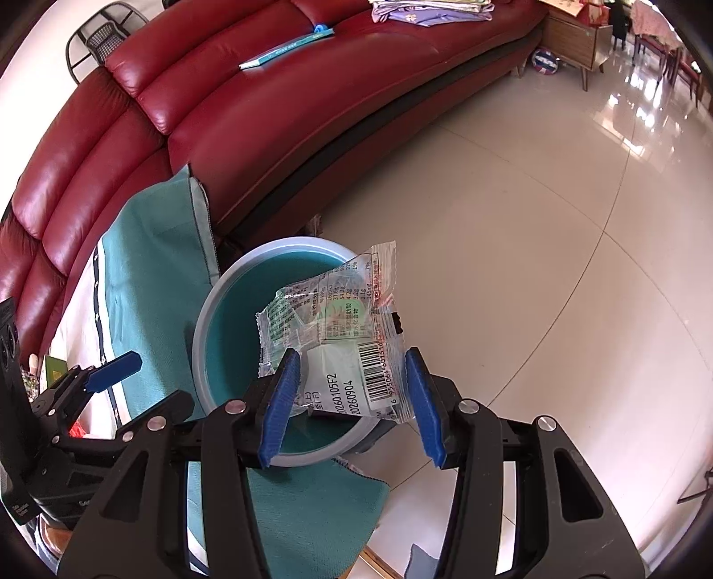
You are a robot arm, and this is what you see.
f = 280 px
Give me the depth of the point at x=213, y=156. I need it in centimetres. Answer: 45.4 centimetres.
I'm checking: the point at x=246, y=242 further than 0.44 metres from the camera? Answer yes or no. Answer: Yes.
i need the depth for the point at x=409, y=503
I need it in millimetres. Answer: 498 millimetres.
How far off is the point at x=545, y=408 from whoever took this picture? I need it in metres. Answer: 0.482 metres.
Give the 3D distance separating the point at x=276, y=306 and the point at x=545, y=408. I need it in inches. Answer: 26.0 inches.
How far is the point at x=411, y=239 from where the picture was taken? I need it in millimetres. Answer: 730 millimetres.
